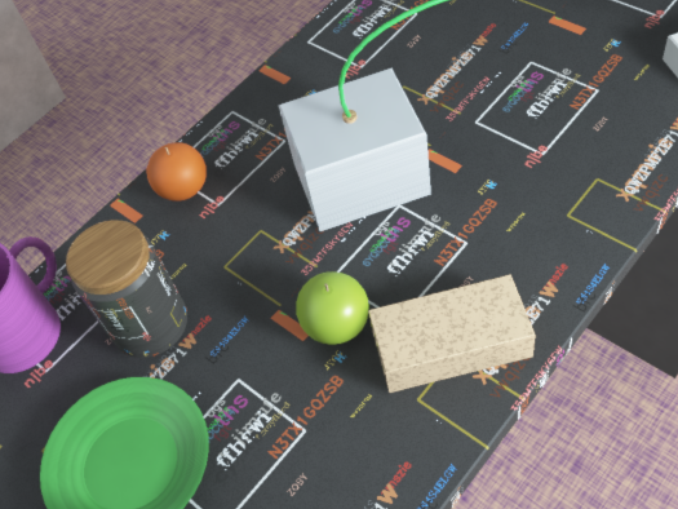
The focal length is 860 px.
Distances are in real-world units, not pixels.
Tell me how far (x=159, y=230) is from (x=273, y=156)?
0.155 m

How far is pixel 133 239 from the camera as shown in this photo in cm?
77.1

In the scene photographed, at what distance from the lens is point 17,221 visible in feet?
7.389

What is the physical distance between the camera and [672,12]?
3.373 feet

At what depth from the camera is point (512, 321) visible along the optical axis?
0.777 m

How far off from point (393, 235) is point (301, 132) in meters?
0.145

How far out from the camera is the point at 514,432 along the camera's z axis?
175.3cm

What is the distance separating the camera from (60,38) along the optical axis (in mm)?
2658

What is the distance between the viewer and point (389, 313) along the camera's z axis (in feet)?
2.621

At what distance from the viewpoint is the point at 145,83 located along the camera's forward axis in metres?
2.487

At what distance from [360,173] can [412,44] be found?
27.5 centimetres

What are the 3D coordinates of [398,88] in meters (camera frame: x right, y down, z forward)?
(0.061, -0.170, 0.881)

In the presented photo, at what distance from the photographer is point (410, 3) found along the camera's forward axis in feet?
3.612

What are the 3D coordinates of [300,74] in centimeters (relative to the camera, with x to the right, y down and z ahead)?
(-4.8, -22.2, 105.5)

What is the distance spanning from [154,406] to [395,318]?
0.244 m

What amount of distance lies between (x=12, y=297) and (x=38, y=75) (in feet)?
5.755

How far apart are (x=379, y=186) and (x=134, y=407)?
327mm

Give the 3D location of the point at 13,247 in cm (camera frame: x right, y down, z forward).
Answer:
(-31.8, -0.7, 83.2)
